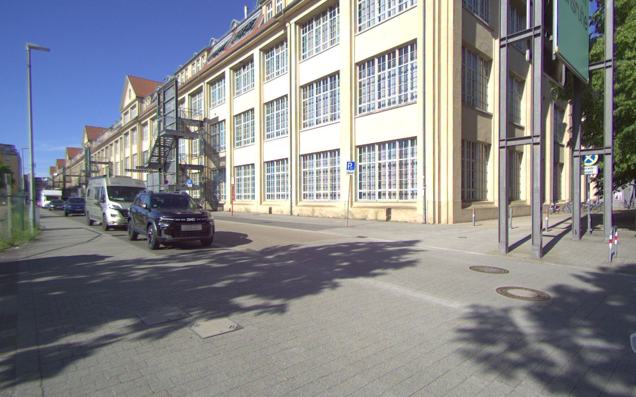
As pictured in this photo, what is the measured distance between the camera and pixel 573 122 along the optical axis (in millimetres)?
14291

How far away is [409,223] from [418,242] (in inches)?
230

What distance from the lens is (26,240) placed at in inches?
432

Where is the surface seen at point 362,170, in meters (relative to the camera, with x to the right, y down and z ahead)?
(2.94, -1.76, 22.18)

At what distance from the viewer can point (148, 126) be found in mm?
58653

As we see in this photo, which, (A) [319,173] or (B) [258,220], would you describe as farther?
(A) [319,173]

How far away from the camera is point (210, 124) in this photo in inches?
1605

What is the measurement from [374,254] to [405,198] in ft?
38.4

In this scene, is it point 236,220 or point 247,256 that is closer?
point 247,256

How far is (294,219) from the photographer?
20.6 m

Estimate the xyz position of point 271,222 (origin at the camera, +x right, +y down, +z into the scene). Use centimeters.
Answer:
(-264, 129, 1919)

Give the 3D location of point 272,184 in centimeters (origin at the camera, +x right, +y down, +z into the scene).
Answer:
(-408, -119, 3067)

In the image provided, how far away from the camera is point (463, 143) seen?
65.2ft

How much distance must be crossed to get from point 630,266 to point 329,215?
1675 centimetres

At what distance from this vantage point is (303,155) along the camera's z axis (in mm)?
26903

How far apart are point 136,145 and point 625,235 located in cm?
6859

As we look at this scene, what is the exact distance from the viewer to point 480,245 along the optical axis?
10489 millimetres

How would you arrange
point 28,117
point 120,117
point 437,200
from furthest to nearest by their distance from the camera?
point 120,117 → point 437,200 → point 28,117

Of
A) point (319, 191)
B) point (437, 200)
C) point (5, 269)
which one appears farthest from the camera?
point (319, 191)

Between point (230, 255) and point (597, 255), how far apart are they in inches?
378

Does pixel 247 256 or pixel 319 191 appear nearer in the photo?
pixel 247 256

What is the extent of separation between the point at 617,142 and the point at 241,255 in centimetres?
1491

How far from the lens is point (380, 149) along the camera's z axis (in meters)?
21.1
